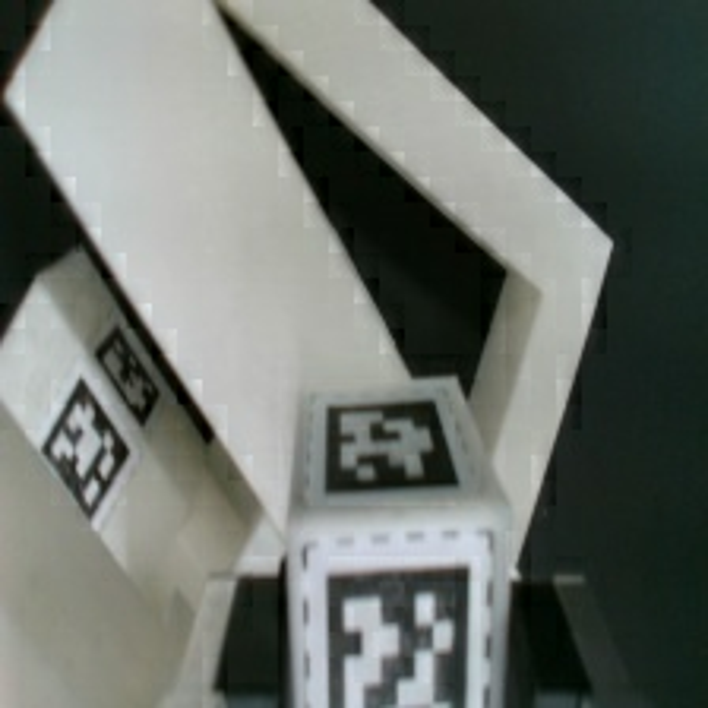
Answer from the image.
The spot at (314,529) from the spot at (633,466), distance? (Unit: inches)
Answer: 8.0in
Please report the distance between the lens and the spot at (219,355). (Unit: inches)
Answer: 3.8in
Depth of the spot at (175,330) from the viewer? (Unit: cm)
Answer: 9.5cm
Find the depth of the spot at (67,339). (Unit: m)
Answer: 0.161m
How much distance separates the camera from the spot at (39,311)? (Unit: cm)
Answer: 15.8cm
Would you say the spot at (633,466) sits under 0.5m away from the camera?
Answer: yes
